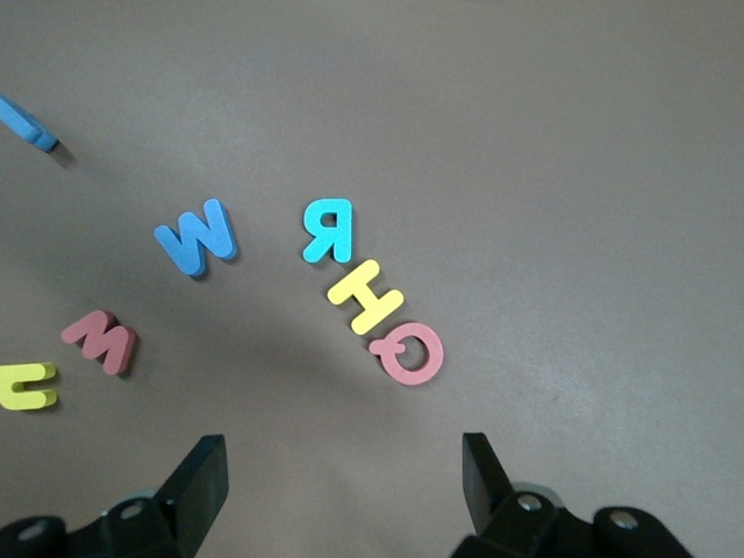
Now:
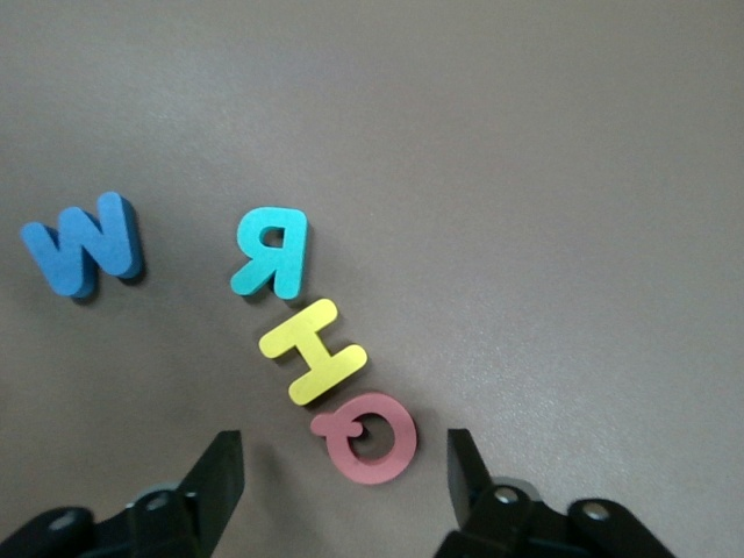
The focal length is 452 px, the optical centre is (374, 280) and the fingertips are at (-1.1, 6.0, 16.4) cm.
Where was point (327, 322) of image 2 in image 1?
[373, 276]
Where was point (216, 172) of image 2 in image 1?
[282, 177]
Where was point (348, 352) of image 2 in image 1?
[390, 296]
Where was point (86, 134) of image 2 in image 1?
[187, 159]
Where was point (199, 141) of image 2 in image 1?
[267, 156]
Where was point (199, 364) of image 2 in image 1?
[285, 314]
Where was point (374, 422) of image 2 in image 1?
[413, 342]
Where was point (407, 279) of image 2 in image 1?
[426, 241]
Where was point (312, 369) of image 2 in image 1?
[366, 309]
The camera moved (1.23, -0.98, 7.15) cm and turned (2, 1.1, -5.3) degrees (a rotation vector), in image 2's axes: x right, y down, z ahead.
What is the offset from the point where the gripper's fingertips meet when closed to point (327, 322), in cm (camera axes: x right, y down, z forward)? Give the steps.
In image 1: (373, 276)
Lens distortion: small
With the camera's turn undone = (373, 276) rotated by (-2, -1.1, 5.3) degrees = (364, 291)
Disparity in x = 364 - 327 = 37 px
Pixels from centre = 364 - 374 = -10 px
Depth = (focal length * move right - pixels from centre * move ahead) / disparity = (452 * 1.23 - (-10) * 7.15) / 37 = (555.96 - (-71.5)) / 37 = 627.46 / 37 = 17.0 cm
Right of the camera = (x - centre x) * depth / focal length = (327 - 374) * 17.0 / 452 = -1.8 cm
Down from the camera = (y - centre y) * depth / focal length = (322 - 280) * 17.0 / 452 = 1.6 cm
Offset = (right, down, depth) - fingertips = (-1.8, 1.6, 17.0) - (-1.1, 6.0, 16.4) = (-0.7, -4.4, 0.6) cm
Is that point where the fingertips would close? no
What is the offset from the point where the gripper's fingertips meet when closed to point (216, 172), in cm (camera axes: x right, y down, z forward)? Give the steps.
In image 1: (282, 177)
Lens distortion: small
With the camera's turn undone = (282, 177) rotated by (-2, -1.1, 5.3) degrees = (283, 185)
Disparity in x = 283 - 216 = 67 px
Pixels from centre = 283 - 374 = -91 px
Depth = (focal length * move right - pixels from centre * move ahead) / disparity = (452 * 1.23 - (-91) * 7.15) / 67 = (555.96 - (-650.65)) / 67 = 1206.61 / 67 = 18.0 cm
Right of the camera = (x - centre x) * depth / focal length = (216 - 374) * 18.0 / 452 = -6.3 cm
Down from the camera = (y - centre y) * depth / focal length = (172 - 280) * 18.0 / 452 = -4.3 cm
Offset = (right, down, depth) - fingertips = (-6.3, -4.3, 18.0) - (-1.1, 6.0, 16.4) = (-5.2, -10.3, 1.6) cm
Is that point where the fingertips would close? no
